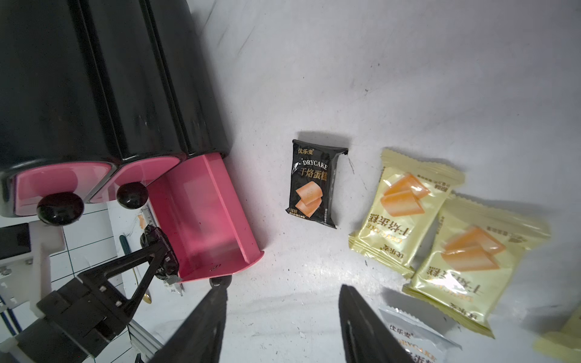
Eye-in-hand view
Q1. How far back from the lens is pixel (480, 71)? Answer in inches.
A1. Approximately 5 in.

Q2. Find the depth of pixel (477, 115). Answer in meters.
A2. Approximately 0.13 m.

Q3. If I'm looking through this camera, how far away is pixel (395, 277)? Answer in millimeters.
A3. Approximately 177 mm.

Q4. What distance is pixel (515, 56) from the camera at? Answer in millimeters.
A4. Approximately 120 mm.

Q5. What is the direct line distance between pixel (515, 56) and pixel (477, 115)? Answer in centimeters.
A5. Approximately 3 cm.

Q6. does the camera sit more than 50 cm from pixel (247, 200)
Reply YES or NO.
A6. NO.

